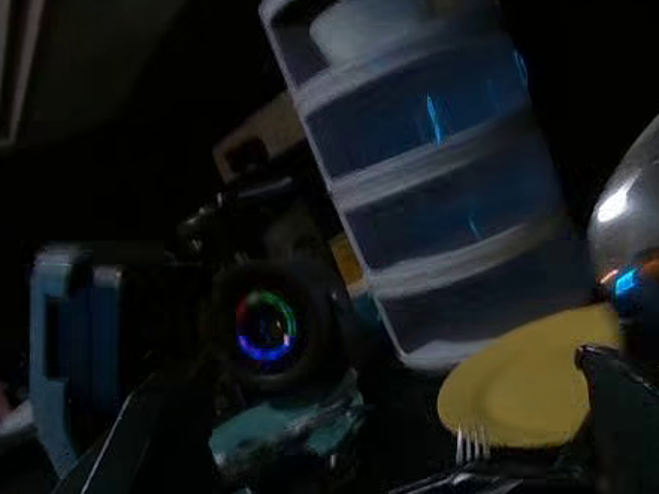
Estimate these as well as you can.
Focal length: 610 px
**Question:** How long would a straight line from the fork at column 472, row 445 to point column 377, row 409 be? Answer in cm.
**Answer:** roughly 17.6 centimeters

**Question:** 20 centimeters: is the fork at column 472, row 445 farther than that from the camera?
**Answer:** yes

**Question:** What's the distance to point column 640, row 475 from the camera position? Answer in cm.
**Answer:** About 8.3 centimeters.

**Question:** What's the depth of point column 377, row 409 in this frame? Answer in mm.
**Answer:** Somewhere near 560 millimeters.

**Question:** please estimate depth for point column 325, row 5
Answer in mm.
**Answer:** The camera is 583 millimeters from point column 325, row 5.

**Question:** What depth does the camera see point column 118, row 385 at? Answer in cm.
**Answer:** Point column 118, row 385 sits about 15.2 centimeters away.

